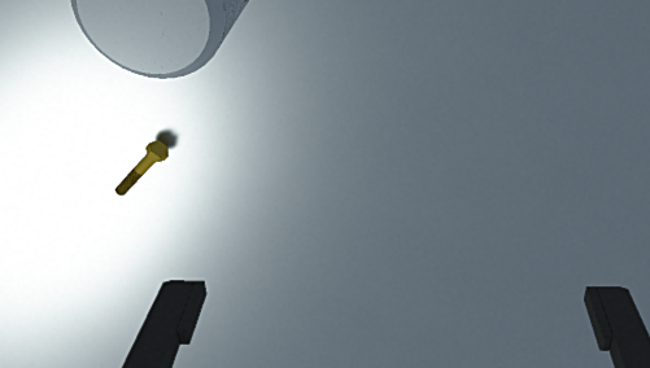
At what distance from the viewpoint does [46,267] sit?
1.685 feet

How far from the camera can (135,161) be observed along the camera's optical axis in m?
0.447

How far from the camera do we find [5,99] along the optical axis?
432 mm

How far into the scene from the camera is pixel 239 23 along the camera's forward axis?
14.98 inches

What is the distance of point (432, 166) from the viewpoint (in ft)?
1.370

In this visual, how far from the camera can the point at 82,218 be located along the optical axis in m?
0.481

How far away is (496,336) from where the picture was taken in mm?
496

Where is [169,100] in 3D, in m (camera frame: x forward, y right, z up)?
(0.416, -0.091, 0.050)

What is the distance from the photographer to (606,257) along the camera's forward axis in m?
0.440
